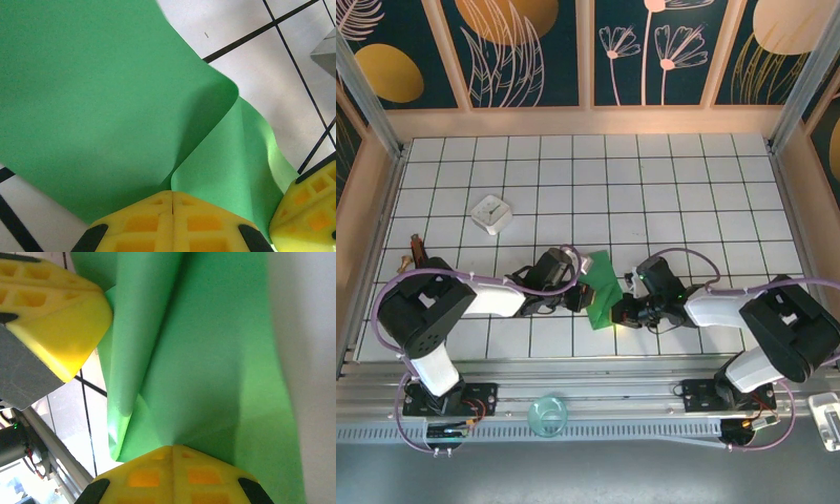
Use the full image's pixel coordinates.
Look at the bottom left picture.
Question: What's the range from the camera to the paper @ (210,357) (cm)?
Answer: 6.8cm

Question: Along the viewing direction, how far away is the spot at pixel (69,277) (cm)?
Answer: 9.2cm

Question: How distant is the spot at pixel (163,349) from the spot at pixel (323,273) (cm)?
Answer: 5.2cm

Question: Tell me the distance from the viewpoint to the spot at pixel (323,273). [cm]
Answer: 4.3cm

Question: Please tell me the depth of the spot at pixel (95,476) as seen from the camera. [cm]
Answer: 18.6cm

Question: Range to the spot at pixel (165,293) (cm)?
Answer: 6.3cm

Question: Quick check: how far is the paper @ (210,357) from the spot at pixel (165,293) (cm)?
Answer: 2.4cm

